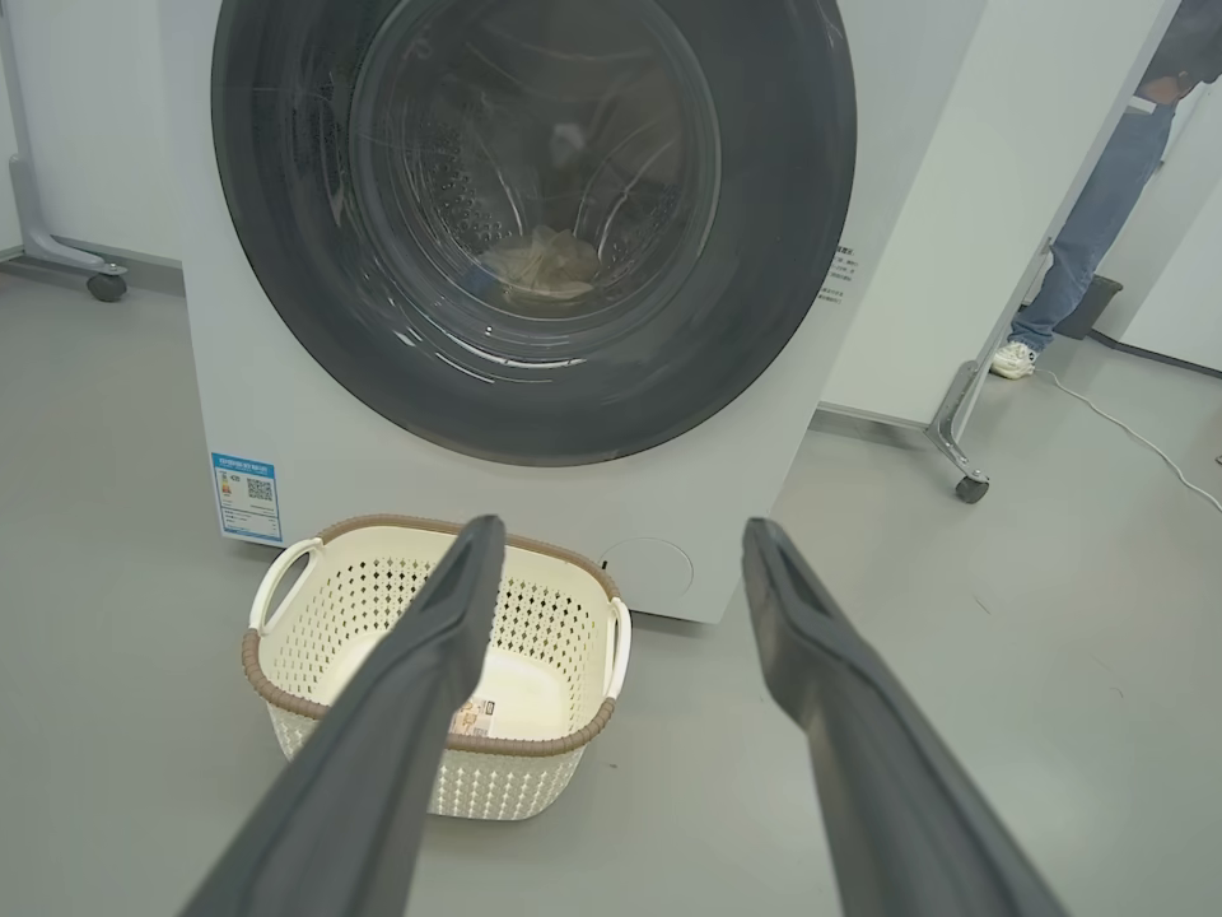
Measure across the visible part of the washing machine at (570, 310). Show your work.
Physical size ~ 59.8 cm
Endpoints: (190, 310), (853, 310)
Size in the image = 853 - 190 = 663 px
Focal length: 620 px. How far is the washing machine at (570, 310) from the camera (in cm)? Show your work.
Distance = focal length * physical size / size in the image = 620 * 59.8 / 663 = 55.9 cm
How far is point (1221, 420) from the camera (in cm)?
240.1
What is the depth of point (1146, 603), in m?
1.08
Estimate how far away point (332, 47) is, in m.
0.45
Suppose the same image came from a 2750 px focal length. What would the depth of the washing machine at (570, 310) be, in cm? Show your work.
Distance = focal length * physical size / size in the image = 2750 * 59.8 / 663 = 248.0 cm
